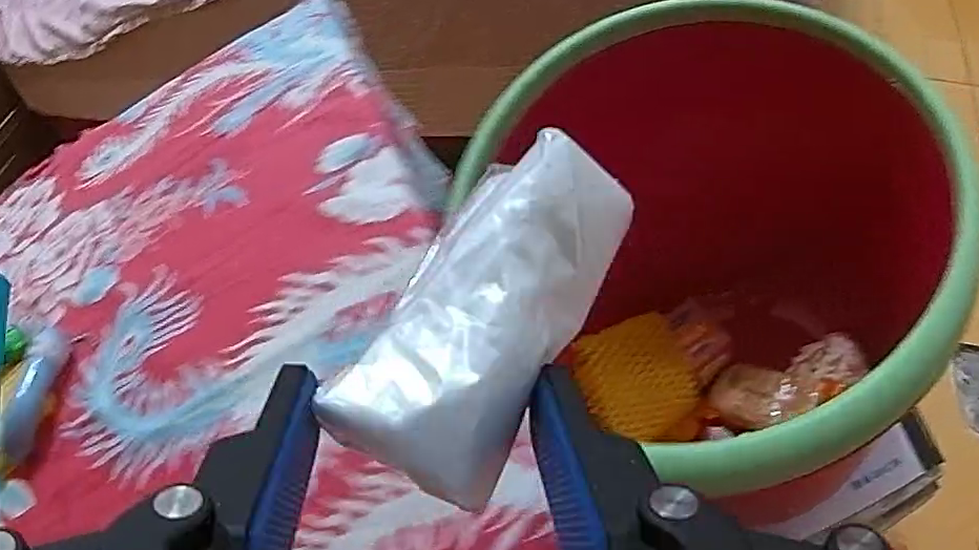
Not the length, the width: how wide is the white plastic packet seen at column 509, row 278 (cm)? A rough figure will do. Leave out the unit.
3
How long is the white plastic packet seen at column 509, row 278, as best you can tell (cm)? A rough figure will do. Leave out the unit.
7
which of the red green-rimmed bucket seen at column 784, row 155 and the white plastic packet seen at column 509, row 278 does the camera see from farther away
red green-rimmed bucket
